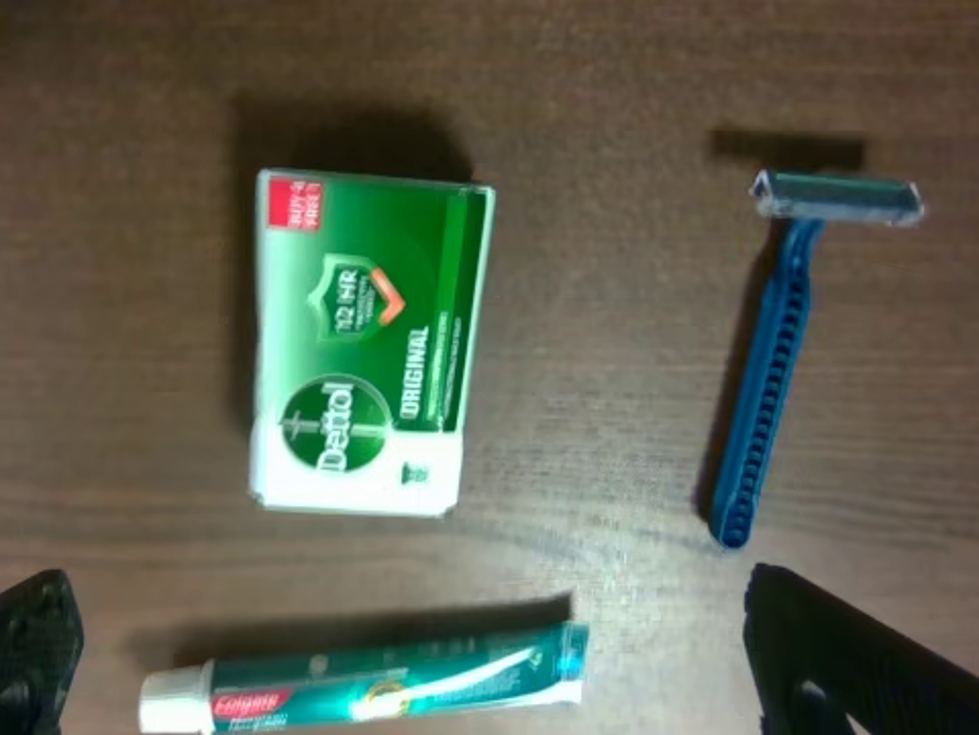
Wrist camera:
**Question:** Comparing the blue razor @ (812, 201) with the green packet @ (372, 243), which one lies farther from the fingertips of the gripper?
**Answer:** blue razor

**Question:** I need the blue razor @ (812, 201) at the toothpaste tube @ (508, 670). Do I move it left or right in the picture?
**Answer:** left

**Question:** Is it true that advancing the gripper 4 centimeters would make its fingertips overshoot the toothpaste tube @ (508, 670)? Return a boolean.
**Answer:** false

